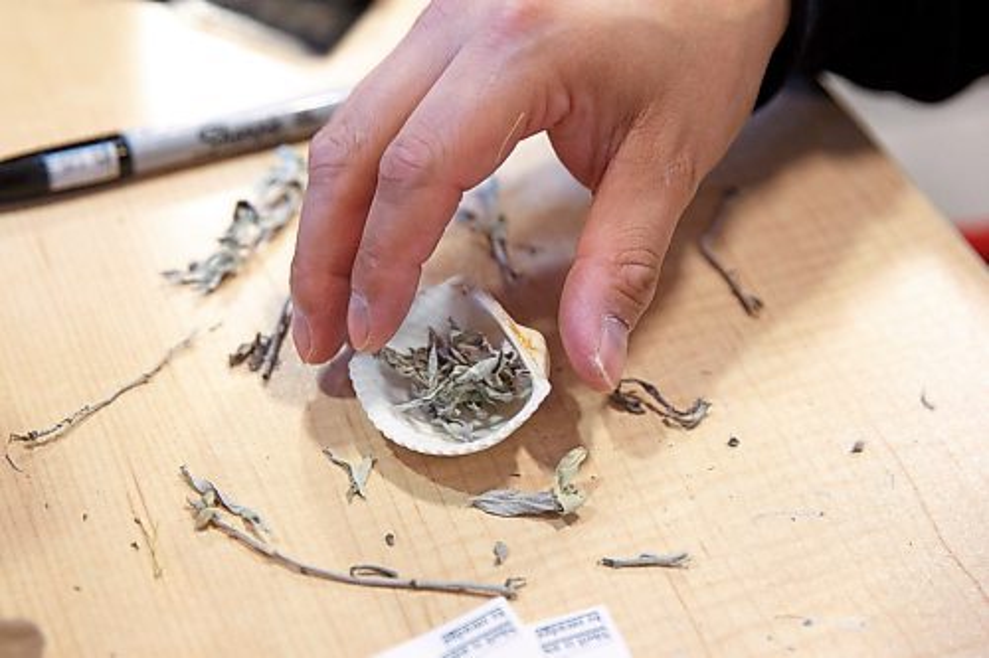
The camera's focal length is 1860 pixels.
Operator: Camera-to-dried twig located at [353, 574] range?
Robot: approximately 44 centimetres
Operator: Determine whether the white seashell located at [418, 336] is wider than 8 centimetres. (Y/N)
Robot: N
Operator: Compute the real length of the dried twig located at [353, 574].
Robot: approximately 8 centimetres
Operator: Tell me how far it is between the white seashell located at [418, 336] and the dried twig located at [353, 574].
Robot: approximately 7 centimetres
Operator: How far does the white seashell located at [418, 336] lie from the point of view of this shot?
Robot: approximately 48 centimetres
